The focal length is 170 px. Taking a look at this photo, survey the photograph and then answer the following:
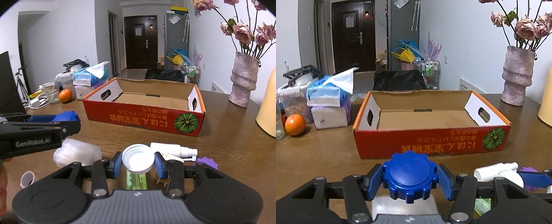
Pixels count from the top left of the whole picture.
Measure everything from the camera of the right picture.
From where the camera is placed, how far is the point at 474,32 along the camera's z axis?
128.7 cm

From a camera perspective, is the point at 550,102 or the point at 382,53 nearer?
the point at 550,102

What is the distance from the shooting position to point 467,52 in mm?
1460

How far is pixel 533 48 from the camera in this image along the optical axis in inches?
20.52

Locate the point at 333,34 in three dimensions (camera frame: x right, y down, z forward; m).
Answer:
(-2.109, -2.124, 3.864)

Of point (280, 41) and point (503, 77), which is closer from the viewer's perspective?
point (503, 77)

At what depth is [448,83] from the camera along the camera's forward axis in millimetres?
1922

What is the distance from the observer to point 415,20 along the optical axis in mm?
2744

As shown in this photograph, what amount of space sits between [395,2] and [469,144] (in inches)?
116.96

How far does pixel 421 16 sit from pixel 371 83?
5.534ft

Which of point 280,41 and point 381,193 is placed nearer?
point 381,193

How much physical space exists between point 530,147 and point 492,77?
2.969 feet

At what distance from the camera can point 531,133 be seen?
0.431 meters

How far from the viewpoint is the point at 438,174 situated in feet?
0.454

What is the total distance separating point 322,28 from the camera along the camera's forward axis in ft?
10.537

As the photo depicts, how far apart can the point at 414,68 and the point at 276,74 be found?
2.199 m

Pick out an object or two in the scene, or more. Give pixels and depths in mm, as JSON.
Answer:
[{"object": "table", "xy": [320, 156], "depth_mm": 326}, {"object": "blue-capped bottle", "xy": [410, 176], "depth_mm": 136}, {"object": "red cardboard box", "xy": [432, 120], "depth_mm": 488}]

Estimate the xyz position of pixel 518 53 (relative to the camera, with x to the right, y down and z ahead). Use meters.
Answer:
(0.398, -0.231, 0.534)
